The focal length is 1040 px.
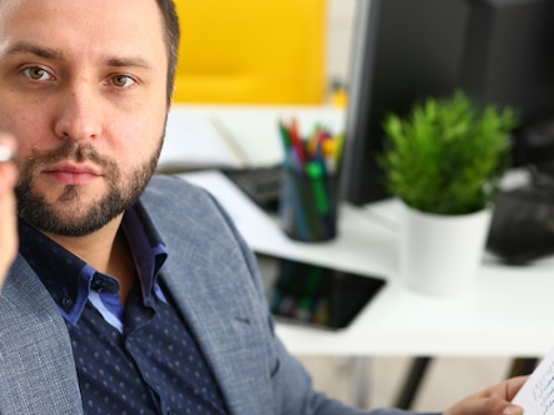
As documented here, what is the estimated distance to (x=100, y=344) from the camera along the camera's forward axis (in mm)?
1110

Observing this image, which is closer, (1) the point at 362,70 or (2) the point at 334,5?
(1) the point at 362,70

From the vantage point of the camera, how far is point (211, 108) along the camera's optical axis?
2400 mm

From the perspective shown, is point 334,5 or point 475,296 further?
point 334,5

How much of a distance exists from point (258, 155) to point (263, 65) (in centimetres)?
61

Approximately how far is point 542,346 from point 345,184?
0.47 m

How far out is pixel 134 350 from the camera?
3.73 ft

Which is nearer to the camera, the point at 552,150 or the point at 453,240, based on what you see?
the point at 453,240

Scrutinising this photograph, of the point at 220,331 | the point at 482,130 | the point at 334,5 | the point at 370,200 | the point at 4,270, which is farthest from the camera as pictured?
the point at 334,5

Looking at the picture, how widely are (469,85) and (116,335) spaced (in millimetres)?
919

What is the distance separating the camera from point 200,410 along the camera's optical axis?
1.20m

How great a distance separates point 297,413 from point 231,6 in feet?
4.83

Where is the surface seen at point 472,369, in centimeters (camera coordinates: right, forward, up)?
(54, 290, -45)

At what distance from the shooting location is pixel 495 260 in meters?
1.75

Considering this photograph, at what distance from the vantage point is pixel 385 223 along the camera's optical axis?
6.18ft

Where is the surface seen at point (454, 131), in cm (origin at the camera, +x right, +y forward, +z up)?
(26, 155, 11)

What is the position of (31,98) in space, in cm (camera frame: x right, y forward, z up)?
(-24, 103, 11)

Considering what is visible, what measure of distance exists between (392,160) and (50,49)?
733 mm

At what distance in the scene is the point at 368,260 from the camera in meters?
1.72

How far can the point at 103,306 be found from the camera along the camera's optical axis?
1140mm

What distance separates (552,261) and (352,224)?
13.8 inches

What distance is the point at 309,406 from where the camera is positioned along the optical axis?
1412 millimetres

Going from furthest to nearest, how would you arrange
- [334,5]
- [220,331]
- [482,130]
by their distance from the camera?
[334,5] → [482,130] → [220,331]
